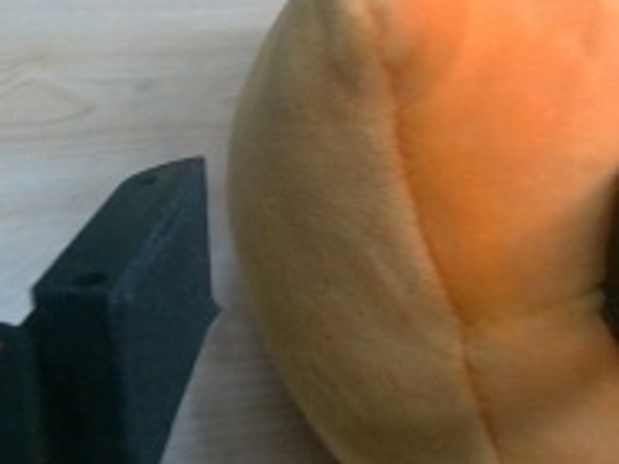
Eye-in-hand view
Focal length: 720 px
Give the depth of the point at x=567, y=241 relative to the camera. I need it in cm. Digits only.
9.8
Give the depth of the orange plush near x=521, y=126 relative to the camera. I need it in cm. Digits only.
9.6
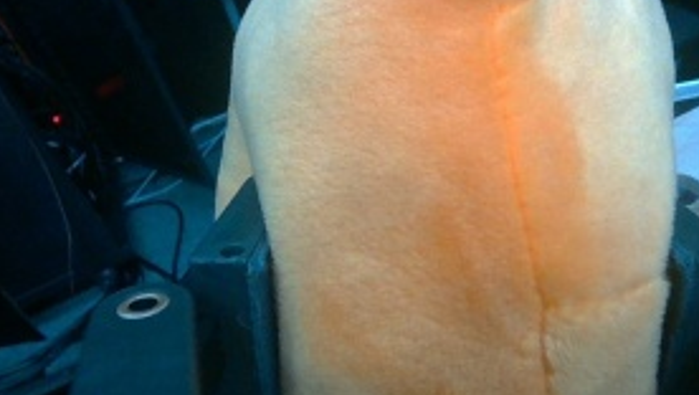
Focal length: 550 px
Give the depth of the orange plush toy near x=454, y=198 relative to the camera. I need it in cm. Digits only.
6.7
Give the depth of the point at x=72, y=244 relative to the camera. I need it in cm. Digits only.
146.0
